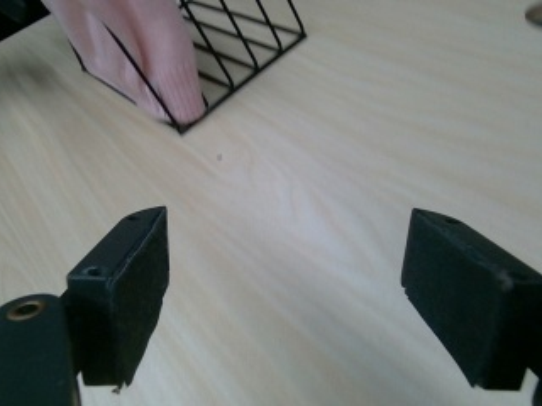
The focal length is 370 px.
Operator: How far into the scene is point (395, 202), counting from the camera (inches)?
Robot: Point (395, 202) sits about 9.1 in away.
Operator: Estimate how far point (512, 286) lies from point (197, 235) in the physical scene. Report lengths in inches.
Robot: Roughly 7.7 in.
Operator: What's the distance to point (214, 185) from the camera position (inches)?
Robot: Maybe 10.4 in.
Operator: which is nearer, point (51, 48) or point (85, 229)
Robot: Point (85, 229) is closer.
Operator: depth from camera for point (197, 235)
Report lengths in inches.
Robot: It's about 9.5 in away.
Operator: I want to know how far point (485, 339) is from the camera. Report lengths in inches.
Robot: Estimated at 2.9 in.
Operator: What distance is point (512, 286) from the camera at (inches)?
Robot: The depth is 2.7 in.
